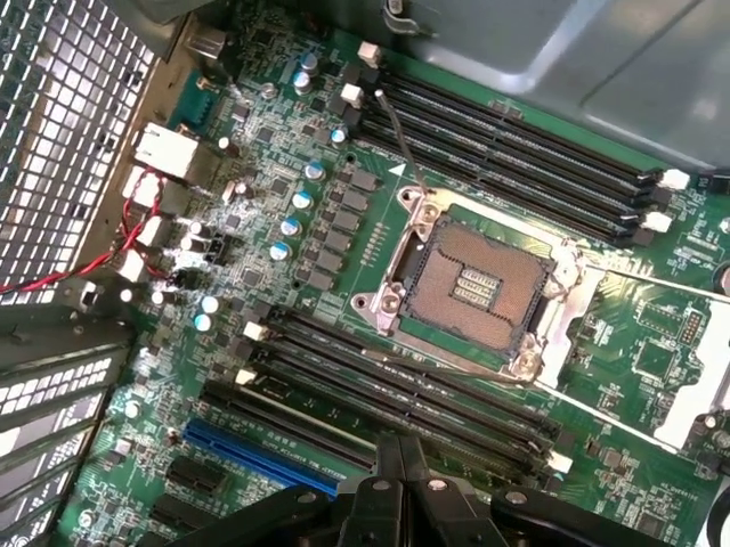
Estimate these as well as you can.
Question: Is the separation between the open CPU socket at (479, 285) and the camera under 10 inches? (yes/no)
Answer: Yes.

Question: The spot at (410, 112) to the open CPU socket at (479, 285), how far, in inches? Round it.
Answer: About 4 inches.

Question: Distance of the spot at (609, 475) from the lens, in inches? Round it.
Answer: About 8 inches.

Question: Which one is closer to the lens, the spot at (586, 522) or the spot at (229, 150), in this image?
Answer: The spot at (586, 522).

